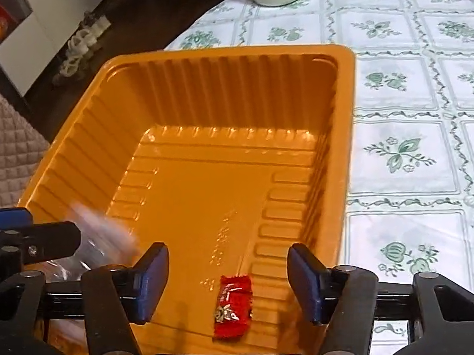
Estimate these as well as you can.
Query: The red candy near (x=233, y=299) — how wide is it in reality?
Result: Probably around 0.8 inches.
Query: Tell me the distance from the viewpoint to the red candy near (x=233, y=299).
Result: Looks like 8.1 inches.
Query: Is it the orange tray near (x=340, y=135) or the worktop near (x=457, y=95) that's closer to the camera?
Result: The orange tray, it seems.
